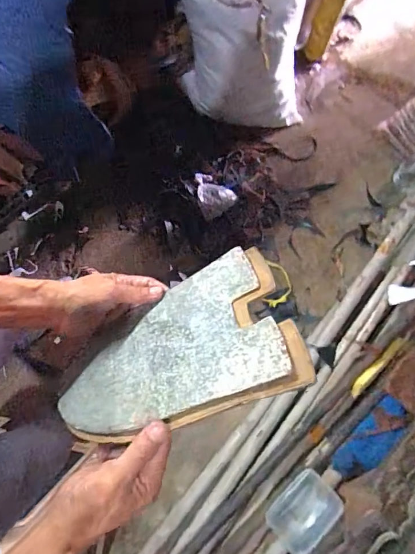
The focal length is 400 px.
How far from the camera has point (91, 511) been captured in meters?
0.353

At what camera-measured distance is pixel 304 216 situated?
55.53 inches

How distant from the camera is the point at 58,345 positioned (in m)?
1.299

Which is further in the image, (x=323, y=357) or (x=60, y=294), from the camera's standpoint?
(x=323, y=357)

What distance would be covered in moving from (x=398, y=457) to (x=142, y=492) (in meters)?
0.902

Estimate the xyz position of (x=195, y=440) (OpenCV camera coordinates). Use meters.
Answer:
(-0.044, 0.497, 1.299)

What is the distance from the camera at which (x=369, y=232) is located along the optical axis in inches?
56.13

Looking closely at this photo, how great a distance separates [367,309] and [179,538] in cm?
84.4

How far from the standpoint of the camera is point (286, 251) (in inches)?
55.29

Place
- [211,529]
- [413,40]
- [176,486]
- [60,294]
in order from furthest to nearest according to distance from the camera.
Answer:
[413,40]
[176,486]
[211,529]
[60,294]

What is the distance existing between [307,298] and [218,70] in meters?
0.798

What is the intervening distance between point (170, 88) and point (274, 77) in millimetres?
368

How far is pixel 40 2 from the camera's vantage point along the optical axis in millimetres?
631

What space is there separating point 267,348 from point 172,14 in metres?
1.277

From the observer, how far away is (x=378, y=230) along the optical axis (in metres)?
1.418

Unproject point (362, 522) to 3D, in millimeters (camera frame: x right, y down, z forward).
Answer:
(349, 556, 1026)

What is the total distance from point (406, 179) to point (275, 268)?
0.512 m

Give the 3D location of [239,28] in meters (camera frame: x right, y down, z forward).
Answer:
(0.087, -0.680, 1.022)

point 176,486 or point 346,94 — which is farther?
point 346,94

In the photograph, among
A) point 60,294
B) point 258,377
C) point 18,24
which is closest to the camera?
point 258,377

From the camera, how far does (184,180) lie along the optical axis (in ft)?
4.524

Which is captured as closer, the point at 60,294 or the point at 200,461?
the point at 60,294

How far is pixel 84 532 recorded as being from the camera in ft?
1.164
